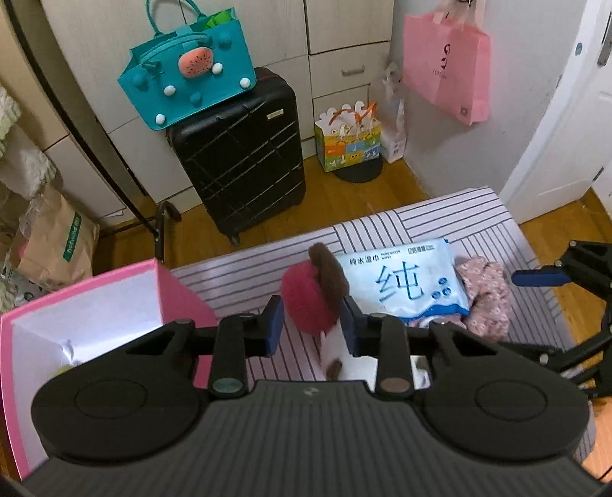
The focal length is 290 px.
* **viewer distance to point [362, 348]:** 107 mm
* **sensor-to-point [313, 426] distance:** 45 mm
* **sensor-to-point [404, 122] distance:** 1033 mm
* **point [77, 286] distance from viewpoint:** 152 mm
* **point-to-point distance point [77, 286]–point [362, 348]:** 193 mm
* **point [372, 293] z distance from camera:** 240 mm
